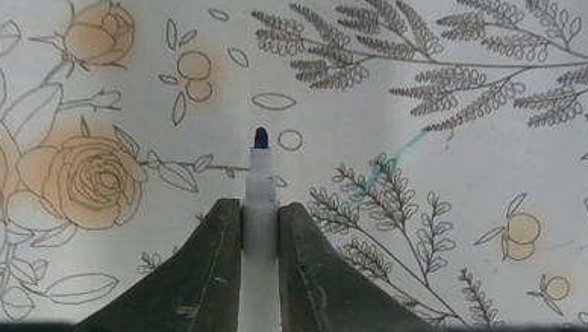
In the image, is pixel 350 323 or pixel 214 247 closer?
pixel 350 323

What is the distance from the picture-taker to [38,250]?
0.18 meters

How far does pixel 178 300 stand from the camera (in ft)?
0.29

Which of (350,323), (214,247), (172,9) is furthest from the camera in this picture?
(172,9)

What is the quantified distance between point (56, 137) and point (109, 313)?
100mm

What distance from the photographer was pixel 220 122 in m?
0.17

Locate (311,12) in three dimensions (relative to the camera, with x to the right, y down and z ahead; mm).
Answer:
(4, -40, 171)

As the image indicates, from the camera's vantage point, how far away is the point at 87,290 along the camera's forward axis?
0.596 ft

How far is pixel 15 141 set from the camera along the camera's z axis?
0.17m

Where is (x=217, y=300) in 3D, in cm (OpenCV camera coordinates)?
(-1.1, 1.9, 9.2)

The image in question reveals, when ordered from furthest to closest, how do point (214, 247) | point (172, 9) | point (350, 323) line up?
point (172, 9) → point (214, 247) → point (350, 323)

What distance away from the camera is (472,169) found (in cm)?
18.1

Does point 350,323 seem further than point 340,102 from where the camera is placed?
No

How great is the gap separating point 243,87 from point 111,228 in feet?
0.17

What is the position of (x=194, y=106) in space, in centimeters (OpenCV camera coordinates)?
(-2.7, -1.6, 17.4)

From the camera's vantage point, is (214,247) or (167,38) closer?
(214,247)

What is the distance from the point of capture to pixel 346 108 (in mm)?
176

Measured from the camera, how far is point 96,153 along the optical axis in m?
0.17

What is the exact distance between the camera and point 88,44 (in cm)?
16.9

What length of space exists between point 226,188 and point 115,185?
30mm

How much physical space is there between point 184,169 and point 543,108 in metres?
0.10

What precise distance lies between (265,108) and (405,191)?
0.04 m

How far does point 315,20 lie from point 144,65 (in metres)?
0.05
